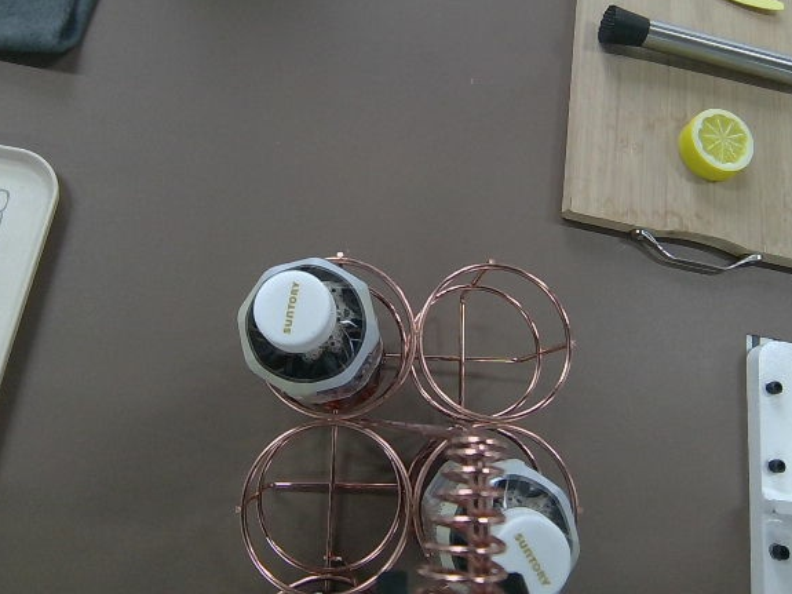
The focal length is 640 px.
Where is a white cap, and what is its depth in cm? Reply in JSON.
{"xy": [292, 310], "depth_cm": 27.3}
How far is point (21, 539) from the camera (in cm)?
39.7
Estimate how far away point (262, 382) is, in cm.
45.2
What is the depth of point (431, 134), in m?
0.54
